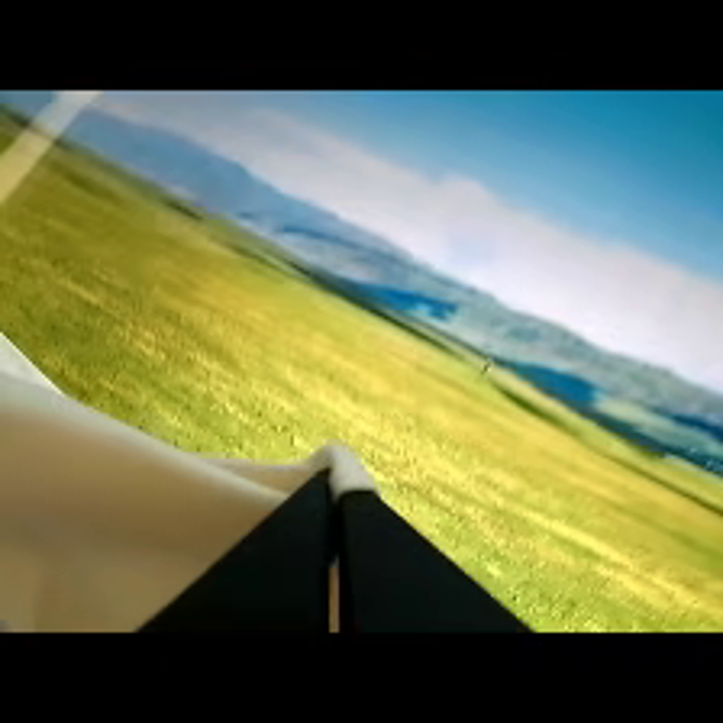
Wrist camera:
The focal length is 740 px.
<question>What's the depth to pixel 560,543 in inches?</question>
<answer>22.9</answer>
<question>Assess if pixel 698,285 is at a larger distance from the camera than pixel 166,198.</question>
<answer>no</answer>
<question>So how far away from us is pixel 579,314 in this picture in inches?</question>
<answer>26.4</answer>
<question>Pixel 647,150: less than 13 inches from camera?</question>
<answer>no</answer>
<question>what depth is pixel 253,440 at
In inches, please.</question>
<answer>25.4</answer>
<question>How far off is pixel 166,198 from pixel 560,543 in inches?</question>
<answer>20.0</answer>
